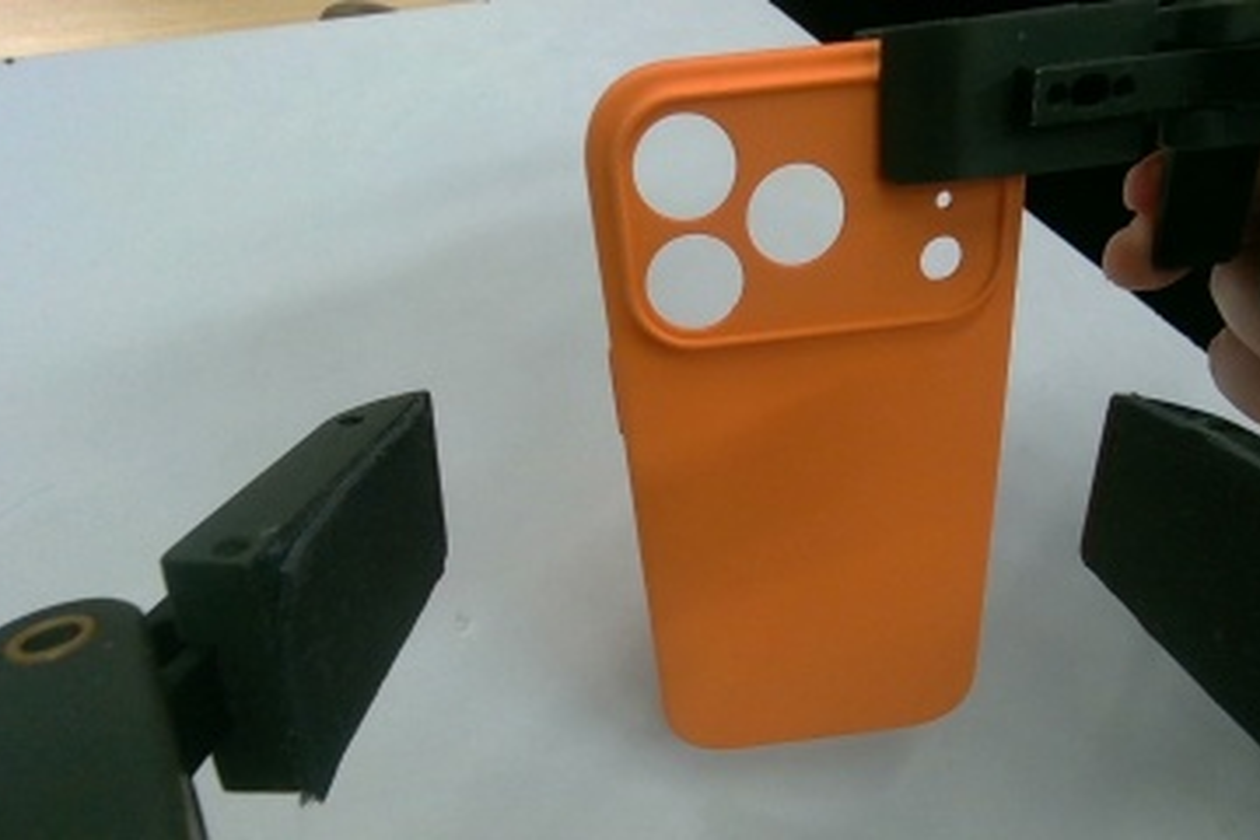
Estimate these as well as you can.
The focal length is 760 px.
- the orange phone case breadth (centimeters): 7.4
- distance from camera to the orange phone case (centimeters): 14.6
